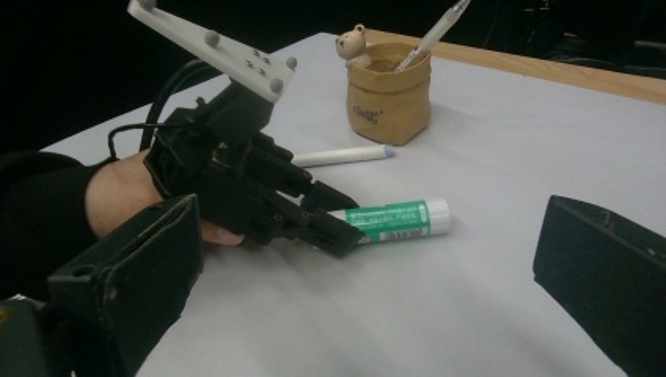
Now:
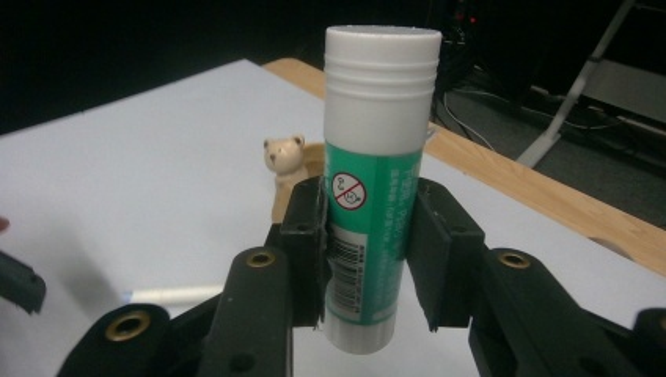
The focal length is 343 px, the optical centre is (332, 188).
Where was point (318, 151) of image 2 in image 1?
[379, 52]
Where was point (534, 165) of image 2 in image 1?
hidden
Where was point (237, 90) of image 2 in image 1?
[317, 51]
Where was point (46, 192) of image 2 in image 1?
hidden
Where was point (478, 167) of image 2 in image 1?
[542, 75]
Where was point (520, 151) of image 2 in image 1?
hidden
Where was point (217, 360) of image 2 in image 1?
on the gripper
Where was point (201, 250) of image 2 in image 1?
[295, 142]
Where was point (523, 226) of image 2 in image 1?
[584, 104]
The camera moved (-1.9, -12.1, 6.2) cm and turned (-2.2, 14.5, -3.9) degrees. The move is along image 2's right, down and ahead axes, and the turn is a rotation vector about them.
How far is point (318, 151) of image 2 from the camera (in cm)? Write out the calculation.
In image 1: (379, 52)
Lens distortion: small
Corrected for the turn = (379, 52) rotated by (2.2, -14.5, 3.9) degrees = (302, 38)
Parallax in y = 38 - 151 = -113 px
Pixels from centre = 38 - 188 = -150 px
Depth = (focal length * move down - pixels from centre * move ahead) / parallax = (343 * (-12.1) - (-150) * 6.2) / (-113) = (-4150.3 - (-930)) / (-113) = -3220.3 / (-113) = 28.5 cm
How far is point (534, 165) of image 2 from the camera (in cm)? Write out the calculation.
In image 1: hidden, so can't triangulate
Depth: about 142.6 cm
